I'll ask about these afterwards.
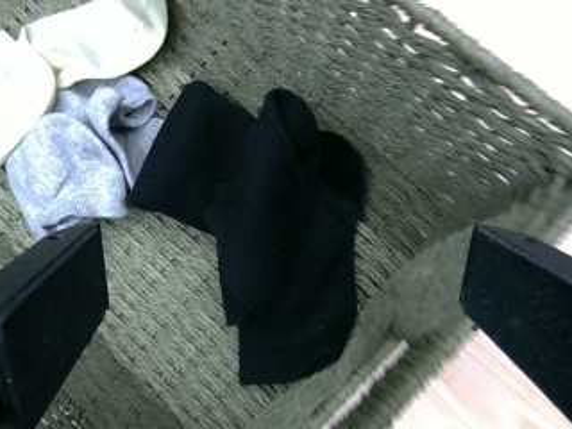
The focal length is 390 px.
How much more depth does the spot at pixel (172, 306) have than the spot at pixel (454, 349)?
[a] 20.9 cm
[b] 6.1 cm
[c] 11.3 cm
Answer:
[c]
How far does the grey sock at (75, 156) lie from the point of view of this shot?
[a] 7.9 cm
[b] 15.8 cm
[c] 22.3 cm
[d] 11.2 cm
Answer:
[c]
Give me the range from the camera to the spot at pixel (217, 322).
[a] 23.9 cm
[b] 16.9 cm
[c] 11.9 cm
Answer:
[a]
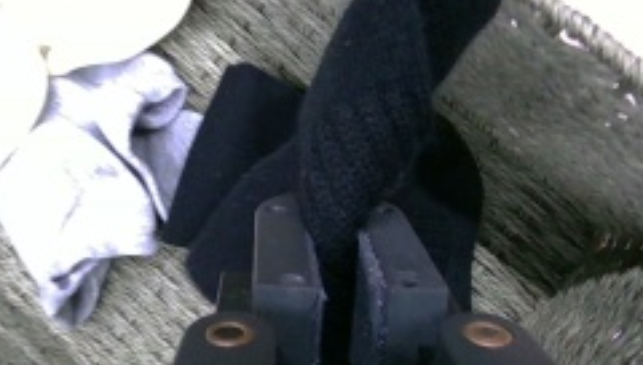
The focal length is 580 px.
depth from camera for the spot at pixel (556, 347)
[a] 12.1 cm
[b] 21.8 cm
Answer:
[b]
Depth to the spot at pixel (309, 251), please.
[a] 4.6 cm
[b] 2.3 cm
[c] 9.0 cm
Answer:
[c]
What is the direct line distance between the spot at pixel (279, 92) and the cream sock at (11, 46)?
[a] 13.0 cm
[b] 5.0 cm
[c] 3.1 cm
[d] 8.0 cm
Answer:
[a]
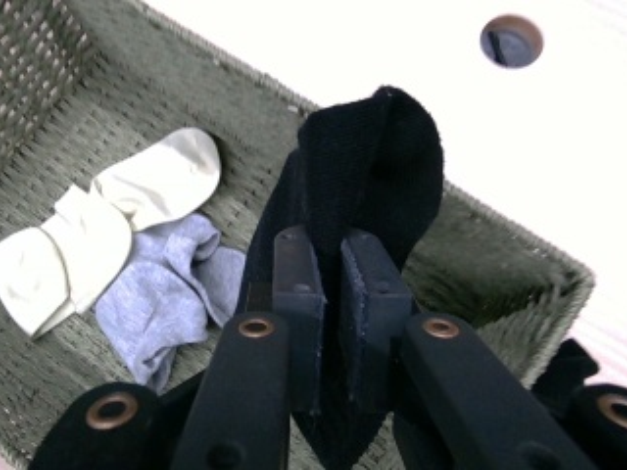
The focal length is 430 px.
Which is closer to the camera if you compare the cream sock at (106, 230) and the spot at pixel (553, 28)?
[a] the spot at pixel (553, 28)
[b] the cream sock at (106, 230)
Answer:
[b]
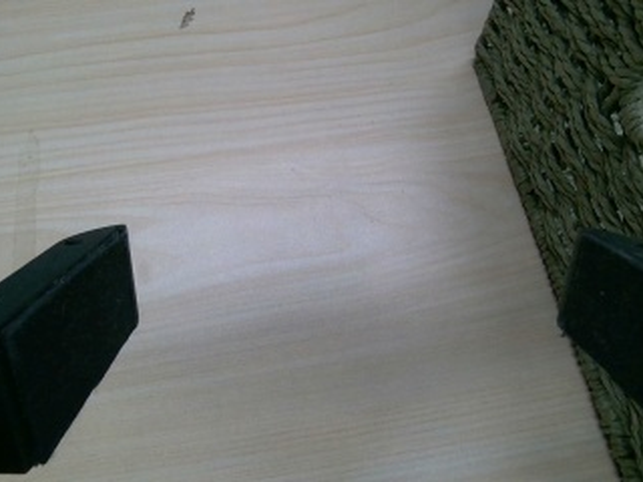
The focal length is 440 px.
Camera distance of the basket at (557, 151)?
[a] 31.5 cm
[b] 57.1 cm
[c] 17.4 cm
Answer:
[c]
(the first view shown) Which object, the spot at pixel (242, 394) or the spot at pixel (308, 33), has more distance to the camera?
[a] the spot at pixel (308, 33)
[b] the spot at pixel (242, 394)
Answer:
[b]
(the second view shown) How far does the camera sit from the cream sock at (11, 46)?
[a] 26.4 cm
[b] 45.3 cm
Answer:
[a]
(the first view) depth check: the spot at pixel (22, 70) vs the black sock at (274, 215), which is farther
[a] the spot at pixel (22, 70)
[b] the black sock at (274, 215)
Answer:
[a]
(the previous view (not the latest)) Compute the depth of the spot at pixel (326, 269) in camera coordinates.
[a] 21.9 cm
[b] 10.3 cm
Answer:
[b]
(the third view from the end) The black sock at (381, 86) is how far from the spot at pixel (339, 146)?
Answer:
1.1 cm
